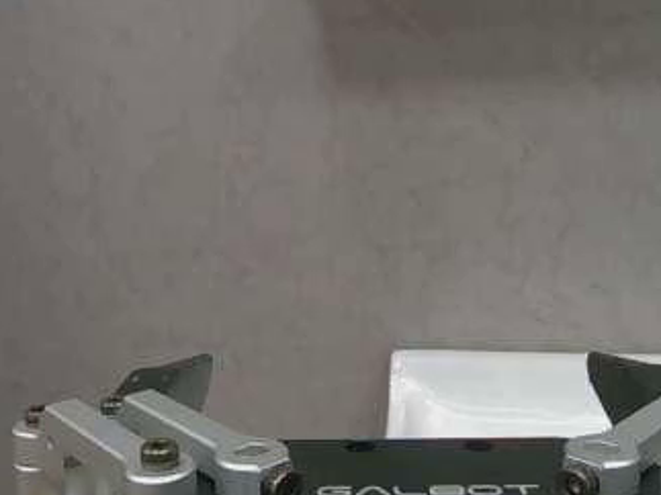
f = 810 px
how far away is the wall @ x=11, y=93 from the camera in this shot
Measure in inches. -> approximately 28.7 in
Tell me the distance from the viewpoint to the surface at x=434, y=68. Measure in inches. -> approximately 26.5 in
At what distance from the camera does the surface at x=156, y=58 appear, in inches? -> approximately 27.6 in
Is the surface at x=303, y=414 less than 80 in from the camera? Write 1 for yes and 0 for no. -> 1
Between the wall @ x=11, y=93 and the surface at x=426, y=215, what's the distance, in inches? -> approximately 15.3 in
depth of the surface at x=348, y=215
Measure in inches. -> approximately 28.4 in
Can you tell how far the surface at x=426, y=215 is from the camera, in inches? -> approximately 28.0 in
